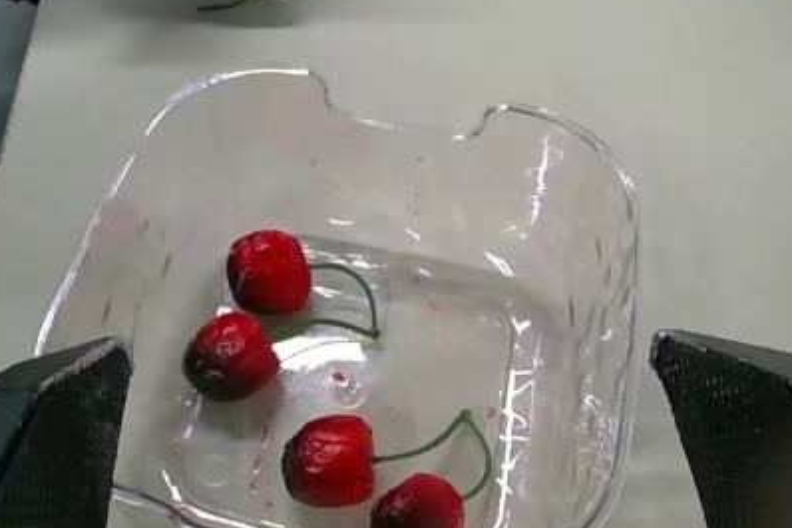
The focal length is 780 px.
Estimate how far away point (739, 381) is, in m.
0.082
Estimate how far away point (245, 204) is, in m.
0.321
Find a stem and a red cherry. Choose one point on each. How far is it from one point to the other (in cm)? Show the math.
Stem: at (464, 419), depth ≈ 26.5 cm
Red cherry: at (229, 359), depth ≈ 25.8 cm
Gap in the image plane ≈ 8.2 cm
Depth gap = 26.5 − 25.8 = 0.7 cm
Total distance = √(gap in the image plane² + depth gap²) = √(8.2² + 0.7²) = 8.2 cm
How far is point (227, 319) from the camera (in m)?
0.265
